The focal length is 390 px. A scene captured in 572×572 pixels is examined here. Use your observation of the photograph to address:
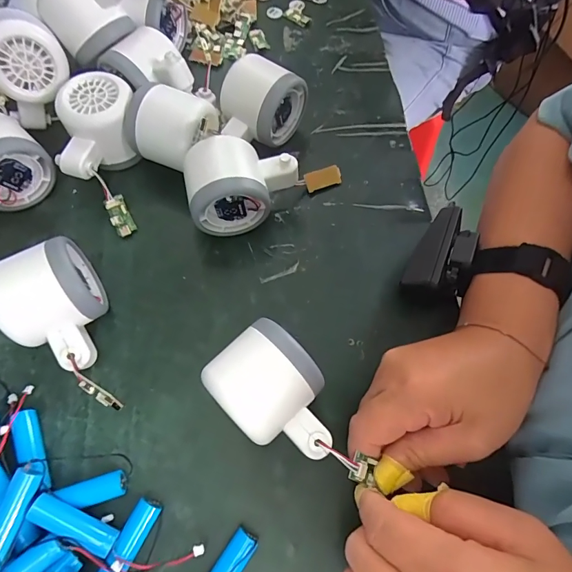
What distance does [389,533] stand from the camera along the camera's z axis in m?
0.177

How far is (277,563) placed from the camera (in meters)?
0.230

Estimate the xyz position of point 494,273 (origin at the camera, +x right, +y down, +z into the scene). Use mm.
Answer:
(136, -8, 254)

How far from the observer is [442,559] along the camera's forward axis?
157 mm

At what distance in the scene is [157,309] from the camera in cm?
28.6

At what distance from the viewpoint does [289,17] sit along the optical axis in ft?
1.366

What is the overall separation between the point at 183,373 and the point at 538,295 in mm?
233

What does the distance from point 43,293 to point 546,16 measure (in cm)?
92.7

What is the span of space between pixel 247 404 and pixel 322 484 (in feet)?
0.255

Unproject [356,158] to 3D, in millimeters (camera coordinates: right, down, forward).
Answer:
(63, -114, 347)

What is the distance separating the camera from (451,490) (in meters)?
0.194

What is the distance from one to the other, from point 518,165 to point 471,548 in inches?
9.51

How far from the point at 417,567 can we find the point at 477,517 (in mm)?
39

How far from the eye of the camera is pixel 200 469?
246mm

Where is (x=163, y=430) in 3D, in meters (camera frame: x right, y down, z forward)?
(-0.080, 0.095, 0.255)

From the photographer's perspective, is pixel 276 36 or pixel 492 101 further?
pixel 492 101

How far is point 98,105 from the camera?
295mm

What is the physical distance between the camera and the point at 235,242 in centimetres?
31.1

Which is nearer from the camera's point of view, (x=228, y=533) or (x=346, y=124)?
(x=228, y=533)

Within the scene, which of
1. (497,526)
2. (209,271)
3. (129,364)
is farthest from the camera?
(209,271)

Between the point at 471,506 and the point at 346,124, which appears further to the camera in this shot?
the point at 346,124

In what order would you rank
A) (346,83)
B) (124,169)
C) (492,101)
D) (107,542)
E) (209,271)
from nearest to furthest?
1. (107,542)
2. (209,271)
3. (124,169)
4. (346,83)
5. (492,101)

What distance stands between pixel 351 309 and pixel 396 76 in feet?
1.631
